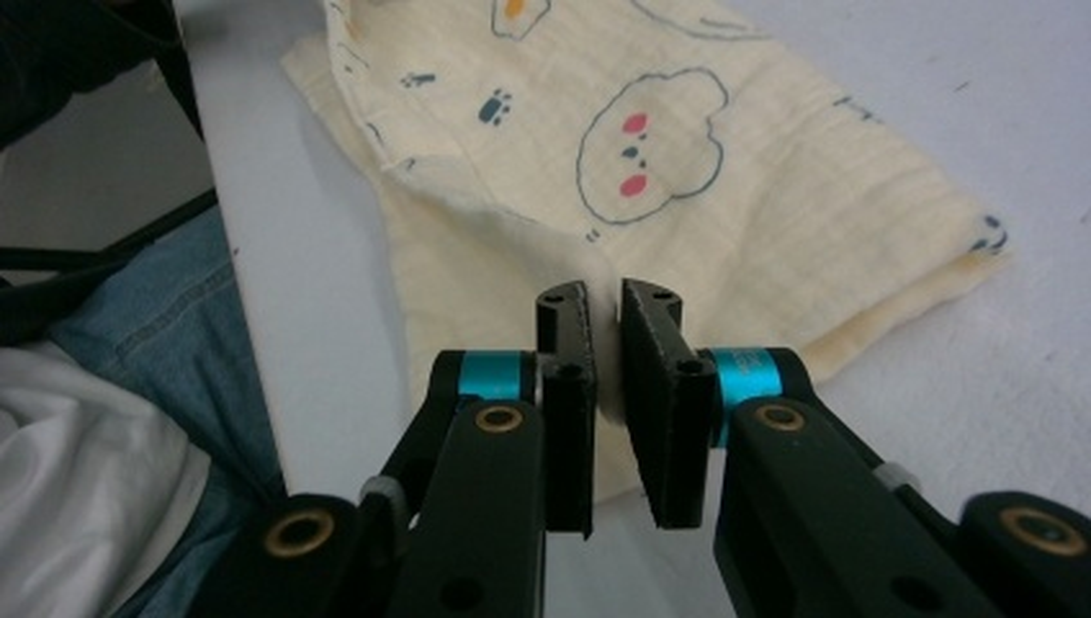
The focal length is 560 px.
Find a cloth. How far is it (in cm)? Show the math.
Location: (667, 166)
Edge pixels: (384, 208), (979, 208)
Apparent size = 979 - 384 = 595 px
Real size ≈ 17.4 cm
Depth = focal length · real size / apparent size = 560 · 17.4 / 595 = 16.4 cm
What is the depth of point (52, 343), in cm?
34.5
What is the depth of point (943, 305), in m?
0.13
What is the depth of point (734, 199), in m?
0.16
